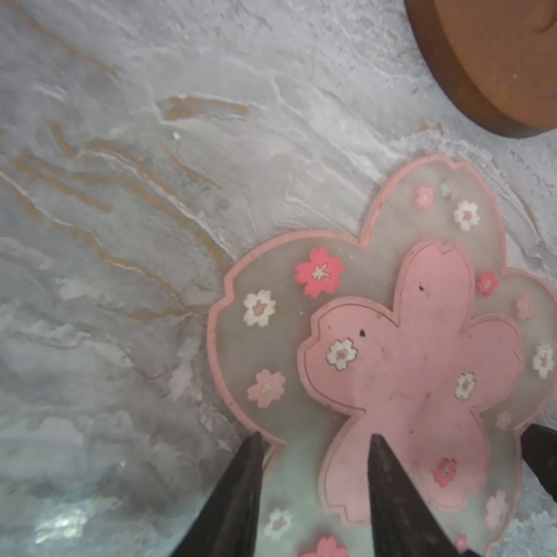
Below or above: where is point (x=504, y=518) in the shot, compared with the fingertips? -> below
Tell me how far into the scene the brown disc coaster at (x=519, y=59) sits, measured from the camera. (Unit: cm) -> 11.8 cm
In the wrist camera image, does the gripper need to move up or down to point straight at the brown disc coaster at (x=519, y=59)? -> up
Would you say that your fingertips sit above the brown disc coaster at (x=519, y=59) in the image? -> no
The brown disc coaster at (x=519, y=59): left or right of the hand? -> right
